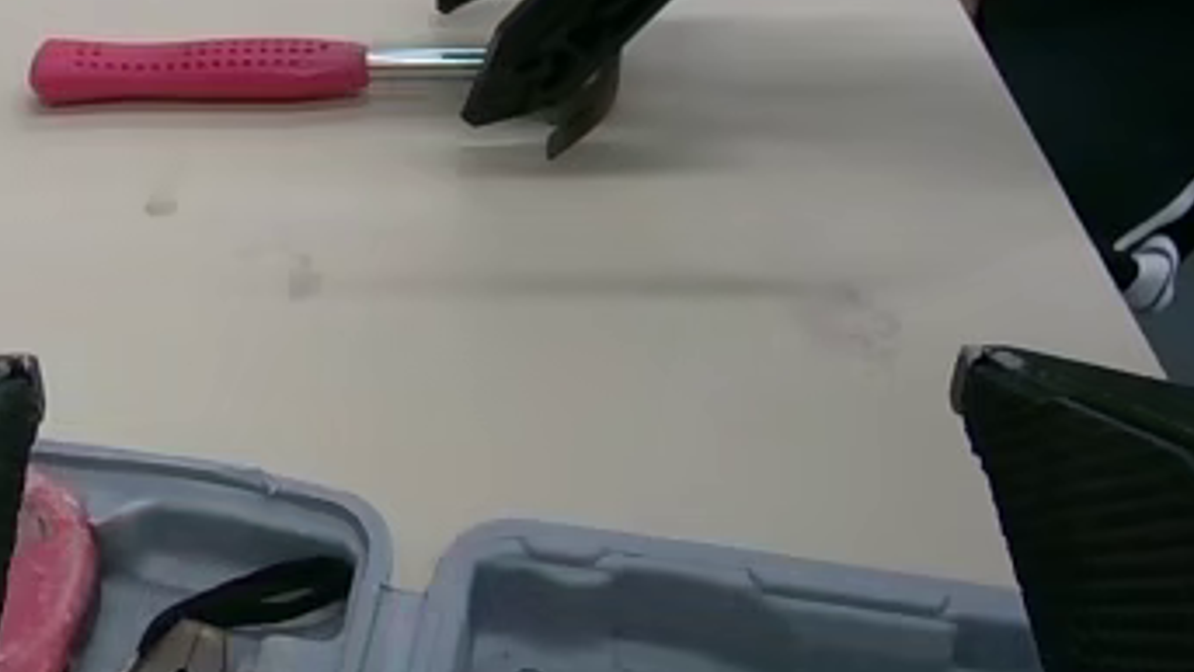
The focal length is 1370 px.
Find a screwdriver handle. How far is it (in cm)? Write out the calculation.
Position in the image: (255, 67)
Edges: (29, 73), (367, 73)
Span in pixels = 367 - 29 = 338 px
Real span: about 10.8 cm
Depth = focal length * real span / span in pixels = 1370 * 10.8 / 338 = 43.8 cm
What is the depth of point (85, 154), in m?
0.409
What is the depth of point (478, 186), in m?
0.388
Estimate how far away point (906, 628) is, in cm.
24.7
